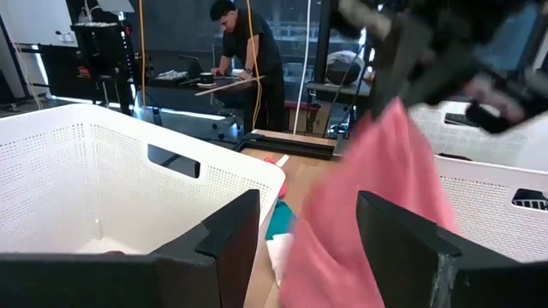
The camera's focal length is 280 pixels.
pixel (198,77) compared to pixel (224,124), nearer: pixel (198,77)
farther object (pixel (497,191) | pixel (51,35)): pixel (51,35)
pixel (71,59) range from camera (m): 3.1
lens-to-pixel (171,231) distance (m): 0.4
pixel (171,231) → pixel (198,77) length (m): 2.3
